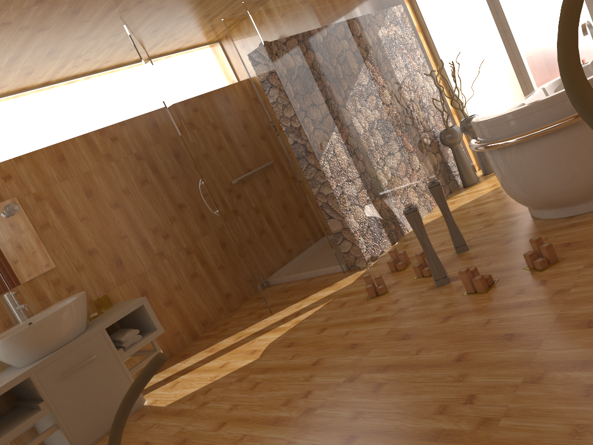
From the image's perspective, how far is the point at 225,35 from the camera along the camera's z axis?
16.9 feet

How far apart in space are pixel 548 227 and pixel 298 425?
5.93 ft

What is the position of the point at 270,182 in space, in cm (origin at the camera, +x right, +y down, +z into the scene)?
(-24, -38, 510)

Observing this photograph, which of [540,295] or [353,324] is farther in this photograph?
[353,324]

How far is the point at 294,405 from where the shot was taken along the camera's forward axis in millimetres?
2424

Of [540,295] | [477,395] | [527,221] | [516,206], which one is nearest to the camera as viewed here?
[477,395]

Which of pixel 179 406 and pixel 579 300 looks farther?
pixel 179 406

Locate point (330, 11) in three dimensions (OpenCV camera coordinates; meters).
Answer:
(0.26, -1.63, 4.18)

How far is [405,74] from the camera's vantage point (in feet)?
15.5

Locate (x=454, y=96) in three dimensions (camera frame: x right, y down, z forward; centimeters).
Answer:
(139, -112, 479)

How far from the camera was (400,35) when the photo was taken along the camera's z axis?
4797mm

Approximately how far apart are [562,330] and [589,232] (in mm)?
921

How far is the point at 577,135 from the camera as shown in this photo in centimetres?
272

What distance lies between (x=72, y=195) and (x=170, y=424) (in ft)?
5.99

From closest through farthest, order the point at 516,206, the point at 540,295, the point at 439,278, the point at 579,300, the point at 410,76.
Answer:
1. the point at 579,300
2. the point at 540,295
3. the point at 439,278
4. the point at 516,206
5. the point at 410,76

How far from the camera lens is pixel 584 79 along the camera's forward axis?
236 mm

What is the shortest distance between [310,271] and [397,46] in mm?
2111

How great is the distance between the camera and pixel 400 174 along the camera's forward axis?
14.3 feet

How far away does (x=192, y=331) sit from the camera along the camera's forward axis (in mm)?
4218

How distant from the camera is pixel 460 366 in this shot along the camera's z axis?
209 cm

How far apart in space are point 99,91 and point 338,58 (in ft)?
6.19

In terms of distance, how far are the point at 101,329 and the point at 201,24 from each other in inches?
101
